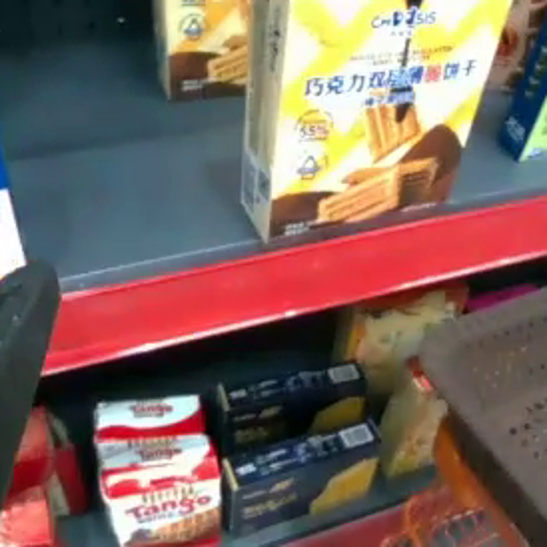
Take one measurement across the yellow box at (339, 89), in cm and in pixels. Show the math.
Real size ≈ 11.8 cm
Endpoints: (250, 86), (480, 96)
Size in the image = √((480 − 250)² + (96 − 86)²) = 230 px
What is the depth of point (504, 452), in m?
0.357
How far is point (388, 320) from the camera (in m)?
0.703
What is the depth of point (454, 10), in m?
0.292
